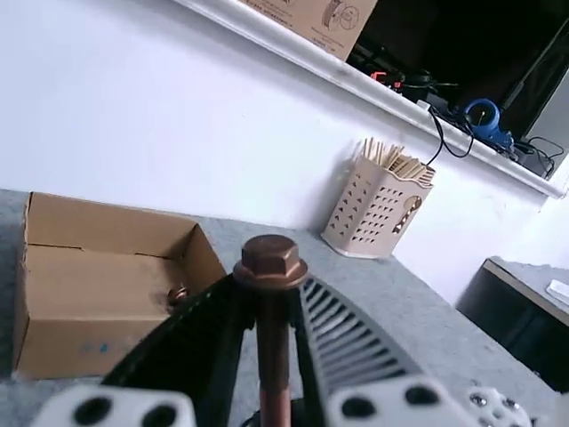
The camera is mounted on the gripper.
distance from camera to the spot at (170,93)? Round it. Write numbers in words.
fifty-one centimetres

distance from camera to the copper bolt at (272,267)? Round it. Write numbers in words.
eleven centimetres

distance from camera to the spot at (553,84)? Round it. Write numbers in words.
one hundred twenty-seven centimetres

